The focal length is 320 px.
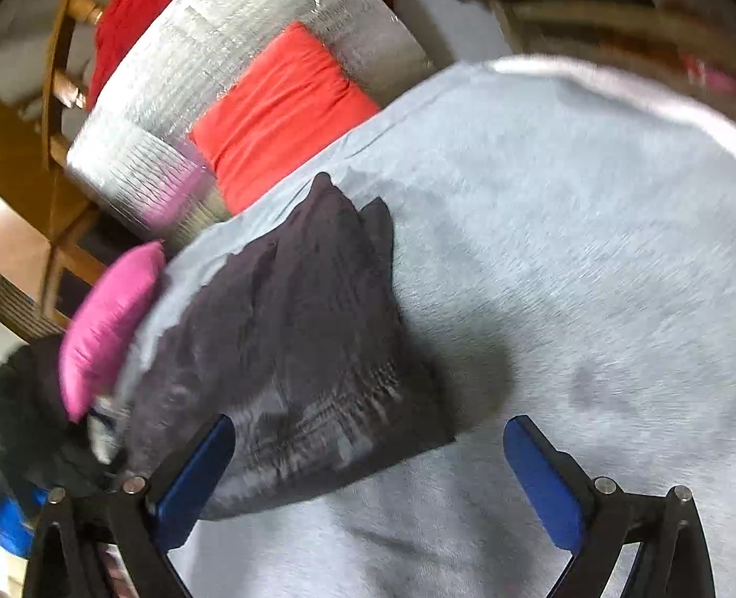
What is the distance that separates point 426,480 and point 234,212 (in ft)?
2.209

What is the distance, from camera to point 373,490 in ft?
0.502

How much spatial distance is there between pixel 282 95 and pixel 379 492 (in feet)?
2.284

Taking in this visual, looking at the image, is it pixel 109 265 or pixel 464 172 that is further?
pixel 109 265

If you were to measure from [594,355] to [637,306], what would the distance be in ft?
0.117

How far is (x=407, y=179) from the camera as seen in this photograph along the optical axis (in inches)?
11.99

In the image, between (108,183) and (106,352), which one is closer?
(106,352)

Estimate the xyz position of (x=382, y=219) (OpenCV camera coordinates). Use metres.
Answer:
(0.012, -0.067, 0.268)

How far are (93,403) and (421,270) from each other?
768 millimetres

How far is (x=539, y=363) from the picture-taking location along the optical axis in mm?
144

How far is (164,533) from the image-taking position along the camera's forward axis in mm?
49

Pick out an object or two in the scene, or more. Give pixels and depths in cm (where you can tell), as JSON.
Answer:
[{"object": "bare sheet", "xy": [598, 276], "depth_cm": 14.1}, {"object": "garment", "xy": [298, 350]}]

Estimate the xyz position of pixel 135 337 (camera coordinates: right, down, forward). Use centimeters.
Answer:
(-48.9, 7.3, 55.3)

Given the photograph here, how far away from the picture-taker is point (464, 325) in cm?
18.1

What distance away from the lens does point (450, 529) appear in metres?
0.120

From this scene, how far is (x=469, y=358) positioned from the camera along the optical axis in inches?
6.60

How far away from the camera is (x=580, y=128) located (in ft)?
0.639

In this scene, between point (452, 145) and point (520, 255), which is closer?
point (520, 255)
